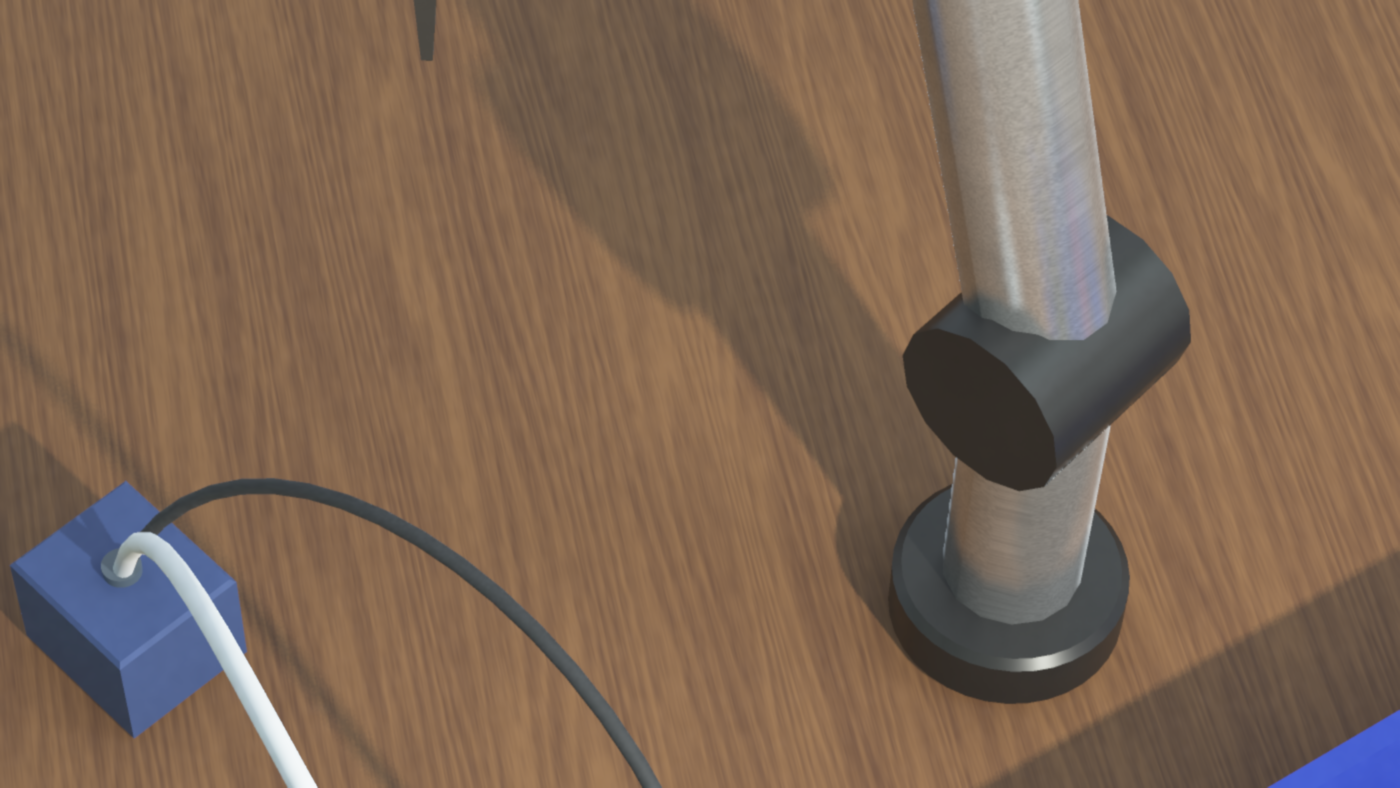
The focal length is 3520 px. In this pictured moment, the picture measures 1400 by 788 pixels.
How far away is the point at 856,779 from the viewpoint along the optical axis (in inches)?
61.05

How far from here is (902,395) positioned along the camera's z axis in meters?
1.679

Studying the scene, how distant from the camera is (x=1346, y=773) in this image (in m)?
1.475

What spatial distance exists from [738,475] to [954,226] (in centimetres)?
28.9

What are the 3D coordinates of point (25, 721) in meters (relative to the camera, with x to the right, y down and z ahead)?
(-0.299, 0.145, 1.560)

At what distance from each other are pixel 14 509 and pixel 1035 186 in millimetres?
541

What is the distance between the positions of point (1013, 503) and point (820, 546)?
0.158 metres

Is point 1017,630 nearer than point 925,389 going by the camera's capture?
No

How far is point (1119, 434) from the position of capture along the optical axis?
5.471 feet

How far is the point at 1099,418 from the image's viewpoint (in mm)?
1425

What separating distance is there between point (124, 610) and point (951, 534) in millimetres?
362

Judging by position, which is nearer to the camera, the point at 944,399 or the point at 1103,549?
the point at 944,399

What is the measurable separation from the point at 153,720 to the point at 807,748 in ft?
0.951

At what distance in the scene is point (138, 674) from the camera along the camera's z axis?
1.522 metres

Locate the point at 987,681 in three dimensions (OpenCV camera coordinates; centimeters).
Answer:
(12.7, 12.7, 155.9)

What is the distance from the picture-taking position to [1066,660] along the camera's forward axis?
1553 millimetres

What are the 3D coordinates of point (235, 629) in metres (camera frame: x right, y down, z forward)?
(-0.206, 0.105, 1.562)

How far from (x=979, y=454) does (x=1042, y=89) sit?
18.9 centimetres

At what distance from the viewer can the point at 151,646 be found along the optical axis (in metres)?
1.516

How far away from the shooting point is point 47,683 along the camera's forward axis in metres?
1.572

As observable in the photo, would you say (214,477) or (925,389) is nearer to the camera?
(925,389)
